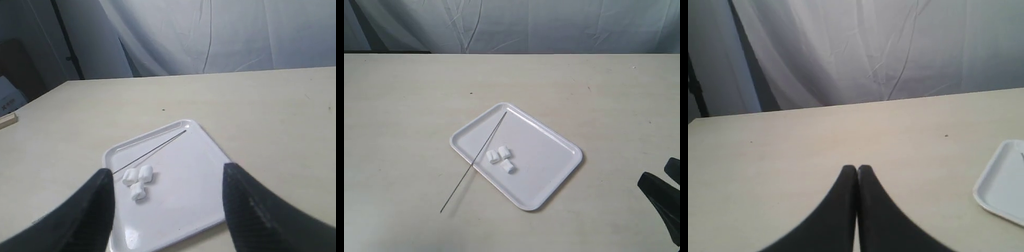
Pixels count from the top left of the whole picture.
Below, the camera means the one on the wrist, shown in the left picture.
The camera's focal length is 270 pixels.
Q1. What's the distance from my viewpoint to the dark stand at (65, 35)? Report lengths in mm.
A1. About 1146 millimetres

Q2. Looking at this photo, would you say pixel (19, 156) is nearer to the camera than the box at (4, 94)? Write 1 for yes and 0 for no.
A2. 1

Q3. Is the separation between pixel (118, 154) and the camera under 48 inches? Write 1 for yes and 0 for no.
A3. 1

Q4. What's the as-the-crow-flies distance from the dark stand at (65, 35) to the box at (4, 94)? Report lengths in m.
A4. About 0.758 metres

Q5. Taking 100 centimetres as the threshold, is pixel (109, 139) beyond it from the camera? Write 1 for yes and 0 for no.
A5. 0

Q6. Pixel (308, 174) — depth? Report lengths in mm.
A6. About 363 millimetres

